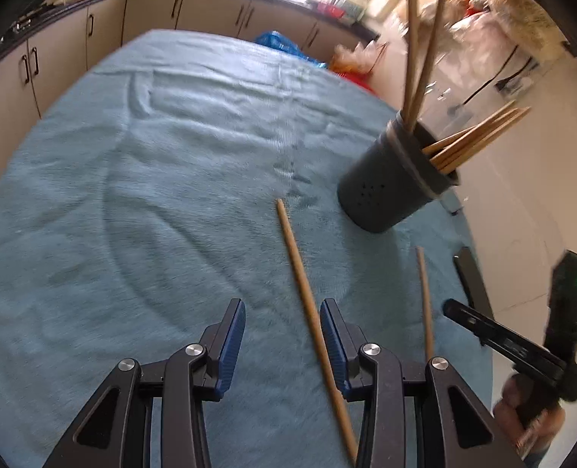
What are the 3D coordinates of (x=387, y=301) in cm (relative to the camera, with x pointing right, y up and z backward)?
(9.2, -6.2, -19.8)

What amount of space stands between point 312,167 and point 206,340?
19.5 cm

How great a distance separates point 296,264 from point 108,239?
0.14 meters

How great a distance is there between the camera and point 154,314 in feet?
0.39

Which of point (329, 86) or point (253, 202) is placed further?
point (329, 86)

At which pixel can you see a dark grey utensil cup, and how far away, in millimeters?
(392,189), 179 millimeters

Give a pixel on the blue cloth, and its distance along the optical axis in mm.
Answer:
[152,182], 154 mm

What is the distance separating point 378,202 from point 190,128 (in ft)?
0.61

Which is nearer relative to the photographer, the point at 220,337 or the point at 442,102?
the point at 220,337

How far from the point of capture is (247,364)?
0.13m

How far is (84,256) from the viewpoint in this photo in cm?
11.0

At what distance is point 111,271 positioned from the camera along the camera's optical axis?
0.12 metres

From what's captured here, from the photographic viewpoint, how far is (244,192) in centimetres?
18.5

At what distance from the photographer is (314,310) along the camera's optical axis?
15.8 cm

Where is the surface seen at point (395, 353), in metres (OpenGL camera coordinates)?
(0.098, -0.107, -0.175)

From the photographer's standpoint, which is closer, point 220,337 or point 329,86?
point 220,337

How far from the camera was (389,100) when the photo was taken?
837 millimetres

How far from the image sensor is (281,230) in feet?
0.60

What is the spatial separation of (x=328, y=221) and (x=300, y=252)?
0.05m
